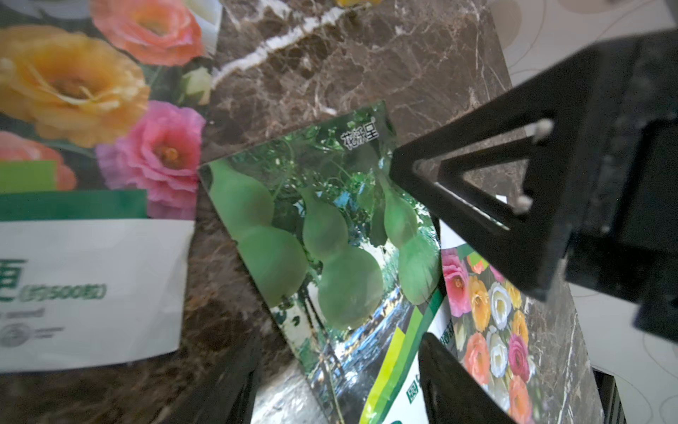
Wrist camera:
Prompt: How far off is the green gourd packet near (329, 249) from whoever took this picture in cm? Round it.
Response: approx. 12cm

Prompt: Pixel (54, 48) closer than 4.4cm to the lens? True or false?
Response: false

Prompt: Between pixel (435, 83) and pixel (169, 367), what's closest to the camera?
Response: pixel (169, 367)

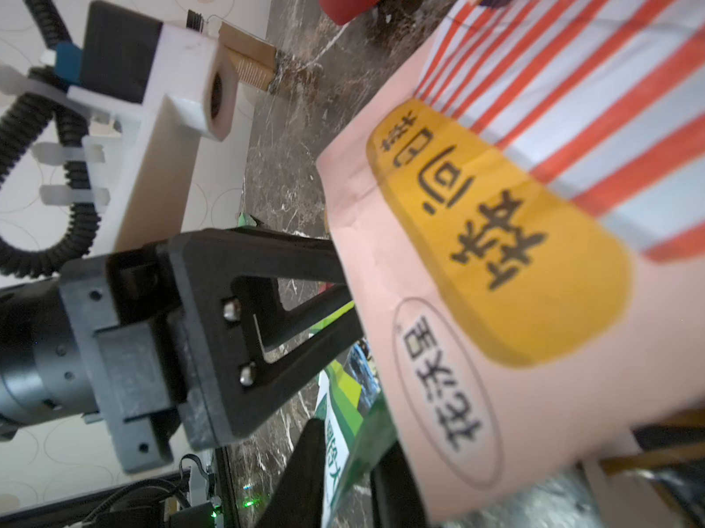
Prompt: How far off is the brown jar near (250, 64) from whoever took this picture in cm? Round it.
Response: approx. 37cm

Prompt: Pixel (41, 410) closer than 5cm to the lens? True or false?
Response: false

Prompt: Between pixel (200, 436) and pixel (691, 78), what's closest to the camera?
Response: pixel (691, 78)

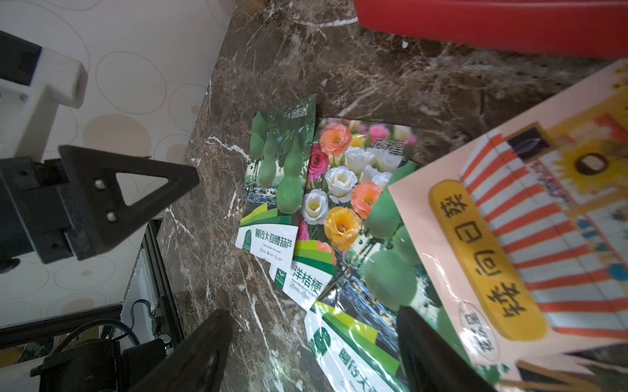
Prompt: How far off is the peach packet near (530, 237) from whoever took this picture in cm? Round it.
Response: approx. 12cm

Prompt: Pixel (302, 269) closer than 9cm to the lens? True or false?
Response: false

Prompt: Between pixel (467, 162) and pixel (414, 70), what's closest to the camera?
Response: pixel (467, 162)

